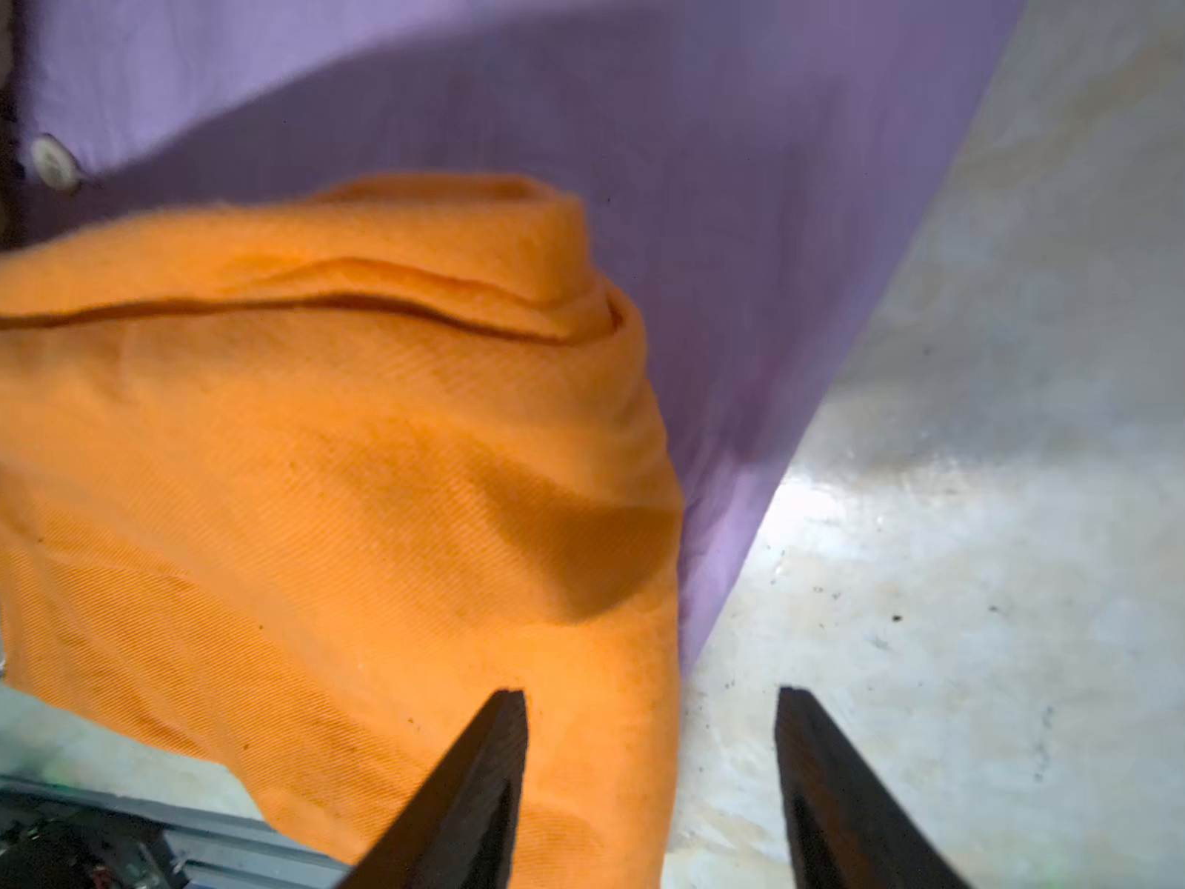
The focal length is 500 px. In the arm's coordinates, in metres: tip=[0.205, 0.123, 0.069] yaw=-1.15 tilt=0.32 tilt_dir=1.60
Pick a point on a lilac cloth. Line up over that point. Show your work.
Lilac cloth: pixel (749, 131)
Going straight down, the gripper lands at: (663, 620)
Offset right in the image ≈ 0.009 m
Offset up in the image ≈ 0.101 m
Image right, in the arm's axes = (cos(yaw), sin(yaw)) = (cos(-1.15), sin(-1.15)) = (0.408, -0.913)
Image up, in the arm's axes = (-sin(yaw), cos(yaw)) = (0.913, 0.408)
Move = offset right × image right + offset up × image up = 0.009 × (0.408, -0.913) + 0.101 × (0.913, 0.408) = (0.096, 0.033) m
Target = tip + move = (0.205, 0.123) + (0.096, 0.033) = (0.301, 0.156) m
Distance to move = √(0.096² + 0.033²) = 0.102 m
Already lined up (within 0.02 m)? 0.102 ≥ 0.02, so no
